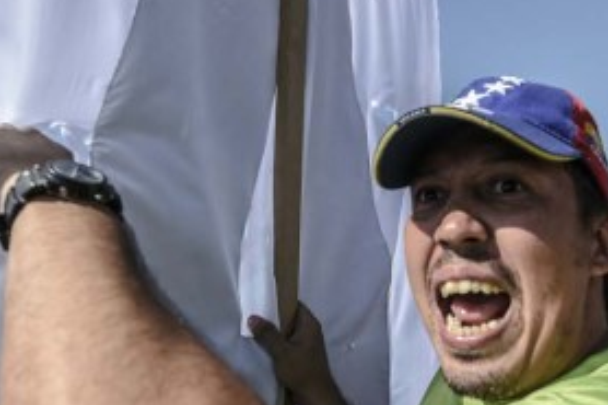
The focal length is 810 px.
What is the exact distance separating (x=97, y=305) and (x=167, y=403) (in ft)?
0.43

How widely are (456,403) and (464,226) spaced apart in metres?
0.36

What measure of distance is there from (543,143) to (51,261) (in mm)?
848

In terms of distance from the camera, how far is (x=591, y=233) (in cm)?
152

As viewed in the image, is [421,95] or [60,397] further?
[421,95]

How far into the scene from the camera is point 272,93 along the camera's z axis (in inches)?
59.6

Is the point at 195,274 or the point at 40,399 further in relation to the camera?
the point at 195,274

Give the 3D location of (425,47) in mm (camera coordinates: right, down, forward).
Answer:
(355, -451, 2331)

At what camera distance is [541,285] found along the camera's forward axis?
1.38 meters

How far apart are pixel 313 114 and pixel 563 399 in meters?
0.85

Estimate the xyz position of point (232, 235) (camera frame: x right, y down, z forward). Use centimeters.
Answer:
(-11, 5, 138)

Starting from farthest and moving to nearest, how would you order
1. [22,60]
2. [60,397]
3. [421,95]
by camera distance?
[421,95]
[22,60]
[60,397]

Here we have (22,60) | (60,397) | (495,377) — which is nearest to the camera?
(60,397)

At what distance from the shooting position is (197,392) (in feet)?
2.62

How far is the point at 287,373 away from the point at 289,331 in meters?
0.08

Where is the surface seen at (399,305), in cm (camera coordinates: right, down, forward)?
(25, 26, 205)

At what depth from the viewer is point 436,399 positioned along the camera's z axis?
5.39 ft

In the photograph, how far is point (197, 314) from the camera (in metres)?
1.29

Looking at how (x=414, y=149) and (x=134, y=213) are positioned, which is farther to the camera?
(x=414, y=149)

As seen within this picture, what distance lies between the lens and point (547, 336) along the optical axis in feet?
4.46

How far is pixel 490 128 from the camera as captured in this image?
1.37 meters

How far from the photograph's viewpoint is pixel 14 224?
3.13 feet

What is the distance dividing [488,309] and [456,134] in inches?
13.3
